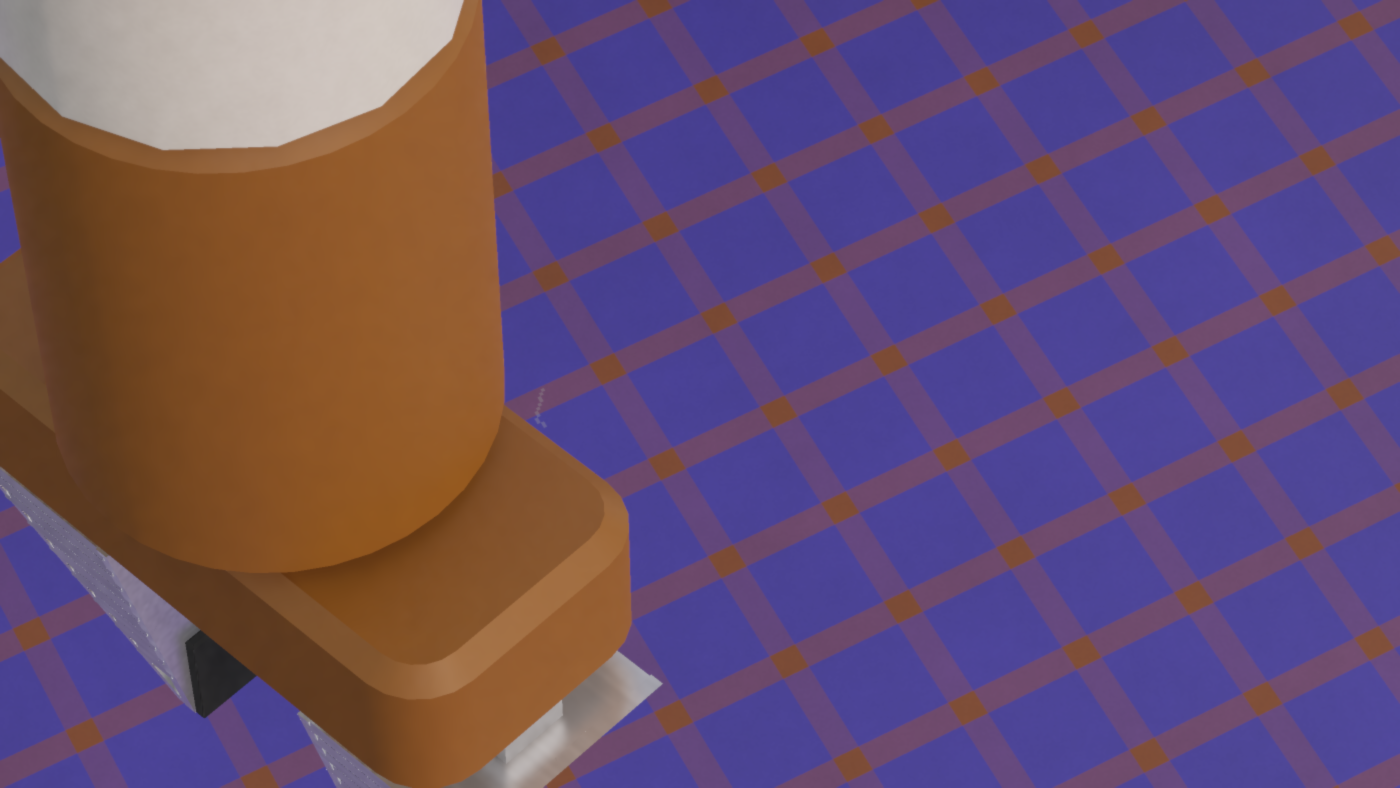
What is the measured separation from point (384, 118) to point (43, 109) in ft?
0.12

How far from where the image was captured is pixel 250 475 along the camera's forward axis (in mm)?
543

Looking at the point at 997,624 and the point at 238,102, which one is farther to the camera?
the point at 997,624

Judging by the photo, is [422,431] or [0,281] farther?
[0,281]

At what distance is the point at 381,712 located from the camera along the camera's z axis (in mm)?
558

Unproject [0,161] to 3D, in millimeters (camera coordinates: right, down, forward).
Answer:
(-151, -50, 985)

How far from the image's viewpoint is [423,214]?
1.713 feet

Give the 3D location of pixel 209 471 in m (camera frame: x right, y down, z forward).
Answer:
(-0.058, 0.009, 0.544)

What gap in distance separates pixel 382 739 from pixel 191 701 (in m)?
0.08

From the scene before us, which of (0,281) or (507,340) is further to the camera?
(507,340)

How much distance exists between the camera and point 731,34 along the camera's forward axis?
1.00 meters

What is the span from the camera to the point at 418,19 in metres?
0.50

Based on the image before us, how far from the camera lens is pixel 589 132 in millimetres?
987

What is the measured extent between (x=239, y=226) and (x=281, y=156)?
0.01 m

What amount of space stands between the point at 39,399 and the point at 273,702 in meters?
0.34

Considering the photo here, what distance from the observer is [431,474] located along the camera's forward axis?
1.828ft

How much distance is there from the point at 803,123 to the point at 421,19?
0.49m

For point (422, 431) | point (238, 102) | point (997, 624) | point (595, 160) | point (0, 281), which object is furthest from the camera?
point (595, 160)

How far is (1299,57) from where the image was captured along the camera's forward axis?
0.99m

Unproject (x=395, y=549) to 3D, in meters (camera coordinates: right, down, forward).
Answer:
(-0.038, 0.019, 0.564)

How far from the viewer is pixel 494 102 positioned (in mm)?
991

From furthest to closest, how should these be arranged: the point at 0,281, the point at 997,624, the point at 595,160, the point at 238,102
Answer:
the point at 595,160 > the point at 997,624 > the point at 0,281 > the point at 238,102

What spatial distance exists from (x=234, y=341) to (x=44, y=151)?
0.105ft
